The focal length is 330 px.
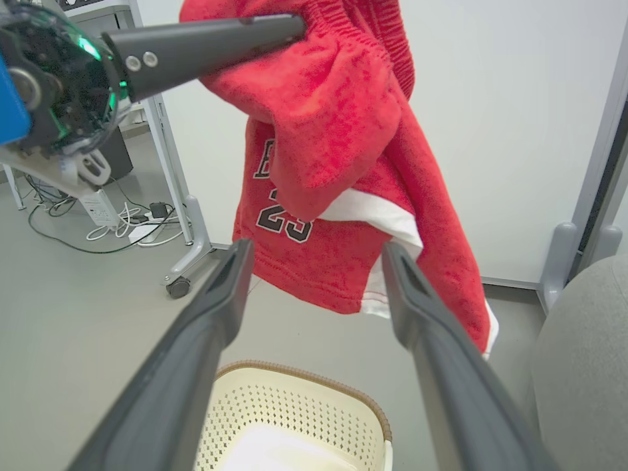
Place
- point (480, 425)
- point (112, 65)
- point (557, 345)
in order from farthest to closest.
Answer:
point (557, 345) > point (112, 65) > point (480, 425)

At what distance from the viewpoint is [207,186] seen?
931 millimetres

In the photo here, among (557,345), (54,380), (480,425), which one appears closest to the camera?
(480,425)

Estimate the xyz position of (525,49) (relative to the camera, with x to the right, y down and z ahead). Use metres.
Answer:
(0.364, -0.320, 0.531)

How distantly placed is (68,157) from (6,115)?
30mm

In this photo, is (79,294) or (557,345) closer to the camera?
(557,345)

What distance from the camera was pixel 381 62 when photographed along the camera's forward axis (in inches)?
4.97

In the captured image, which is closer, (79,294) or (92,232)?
(79,294)

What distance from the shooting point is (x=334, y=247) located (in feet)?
0.592

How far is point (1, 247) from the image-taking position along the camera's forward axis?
4.347 ft

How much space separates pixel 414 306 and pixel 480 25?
650mm

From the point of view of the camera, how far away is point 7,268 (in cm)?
118.0

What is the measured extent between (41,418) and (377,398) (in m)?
0.685

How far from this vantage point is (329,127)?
12.2cm

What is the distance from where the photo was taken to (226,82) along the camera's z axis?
0.408 ft

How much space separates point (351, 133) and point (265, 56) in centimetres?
4.8

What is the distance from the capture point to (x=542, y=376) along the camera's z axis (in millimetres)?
444

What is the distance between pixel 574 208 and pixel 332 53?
726 mm

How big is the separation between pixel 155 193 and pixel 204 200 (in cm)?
94.1

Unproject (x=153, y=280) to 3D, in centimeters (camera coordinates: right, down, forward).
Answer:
(-50.7, 14.0, 102.7)

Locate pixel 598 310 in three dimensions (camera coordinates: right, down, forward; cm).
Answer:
(32.5, 8.6, 35.3)

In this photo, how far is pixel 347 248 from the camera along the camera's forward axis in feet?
0.586

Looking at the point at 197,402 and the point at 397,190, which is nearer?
the point at 197,402
